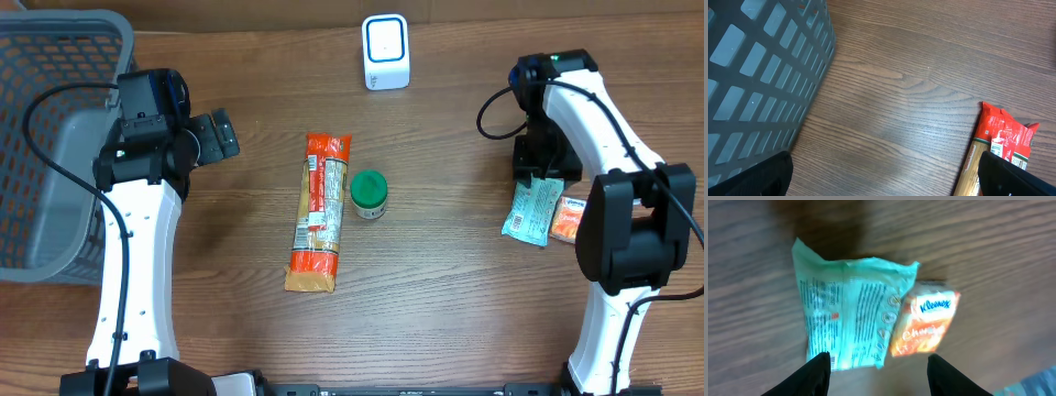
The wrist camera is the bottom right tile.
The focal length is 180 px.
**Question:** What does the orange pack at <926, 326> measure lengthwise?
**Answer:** 77 millimetres

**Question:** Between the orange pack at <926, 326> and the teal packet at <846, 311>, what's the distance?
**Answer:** 75 millimetres

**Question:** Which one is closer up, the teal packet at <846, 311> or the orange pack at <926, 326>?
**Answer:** the teal packet

